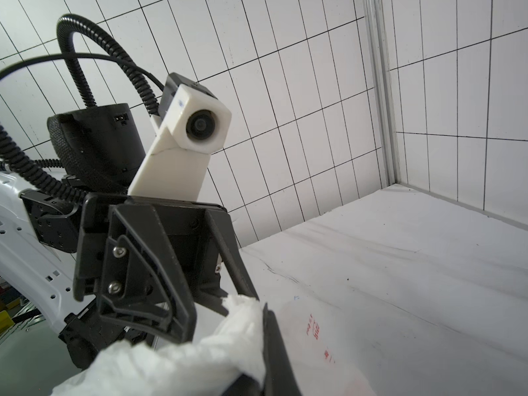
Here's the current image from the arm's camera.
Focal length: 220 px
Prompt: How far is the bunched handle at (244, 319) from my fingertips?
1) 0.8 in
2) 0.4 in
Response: 1) 0.8 in

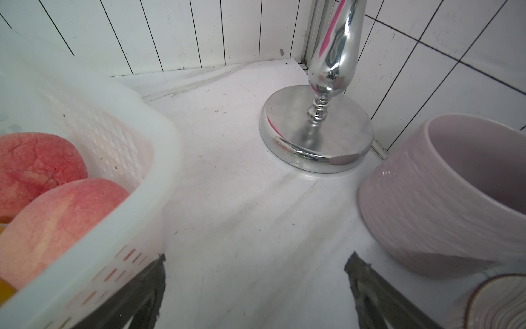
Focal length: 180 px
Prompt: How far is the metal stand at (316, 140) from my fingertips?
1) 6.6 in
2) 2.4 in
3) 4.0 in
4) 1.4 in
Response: 1) 6.6 in

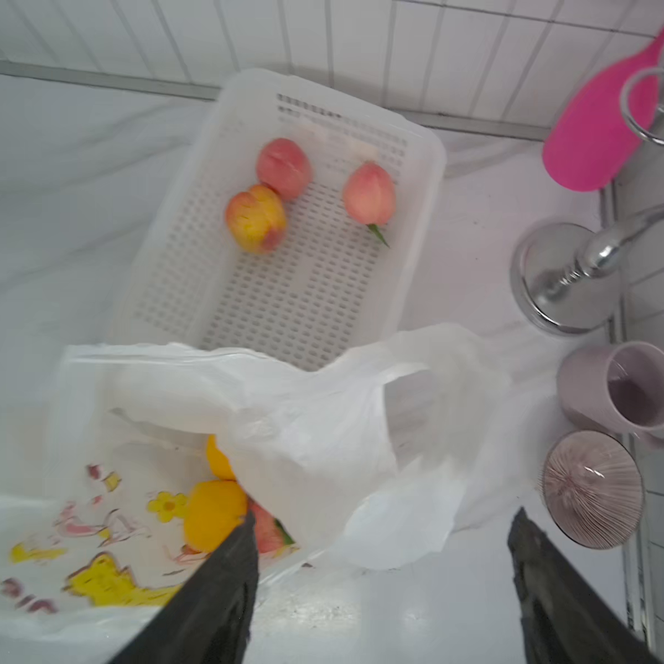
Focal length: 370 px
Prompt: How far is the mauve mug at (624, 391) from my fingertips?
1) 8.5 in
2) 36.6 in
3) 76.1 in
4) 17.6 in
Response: 4) 17.6 in

